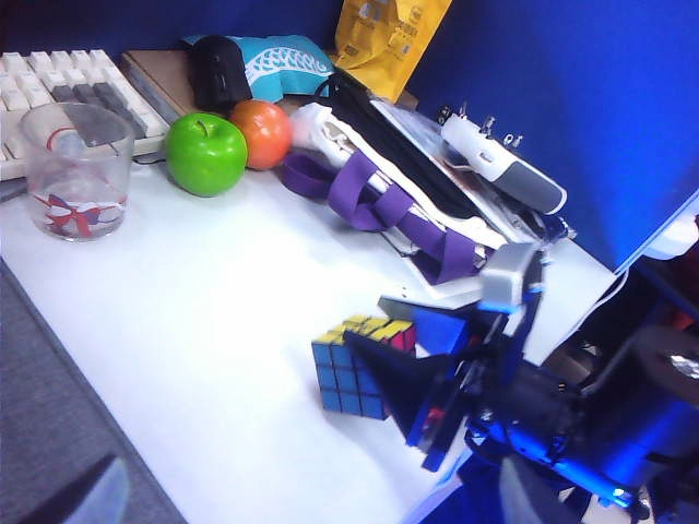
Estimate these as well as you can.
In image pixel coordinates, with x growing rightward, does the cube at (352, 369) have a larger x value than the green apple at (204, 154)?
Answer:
yes
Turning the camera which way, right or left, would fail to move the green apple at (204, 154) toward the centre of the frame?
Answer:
right
